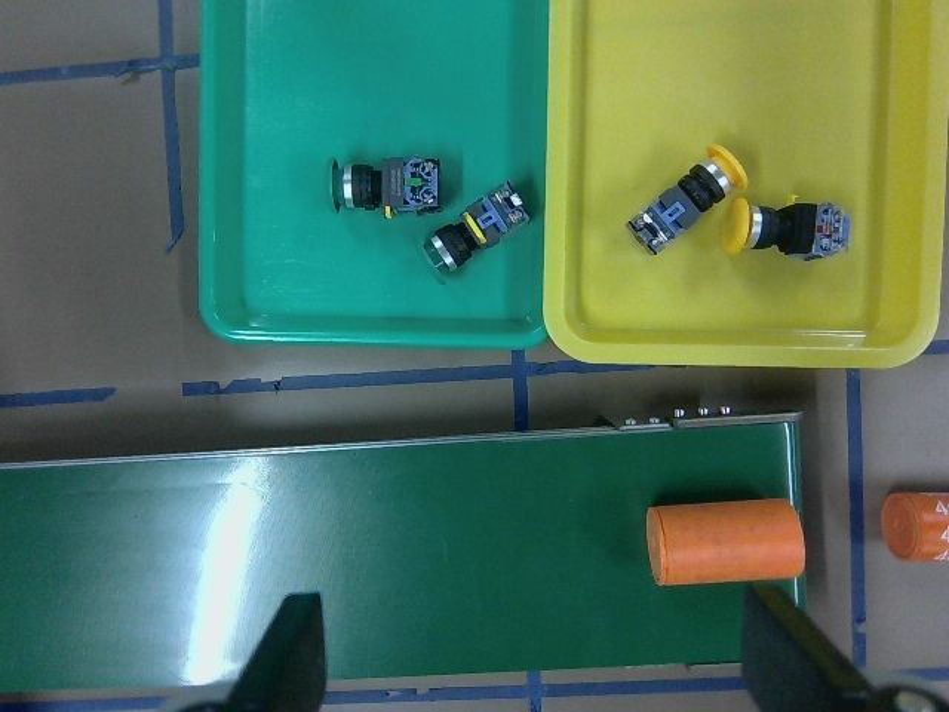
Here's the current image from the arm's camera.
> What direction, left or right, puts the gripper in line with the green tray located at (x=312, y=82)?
Left for the green tray located at (x=312, y=82).
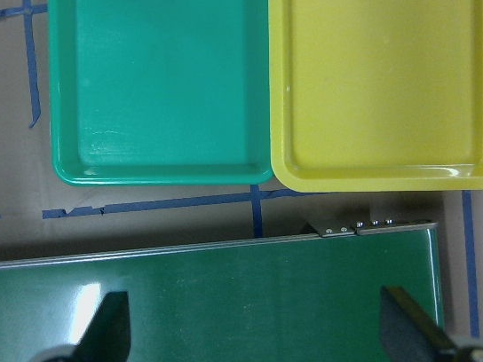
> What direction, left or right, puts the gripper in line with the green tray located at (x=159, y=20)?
Left for the green tray located at (x=159, y=20).
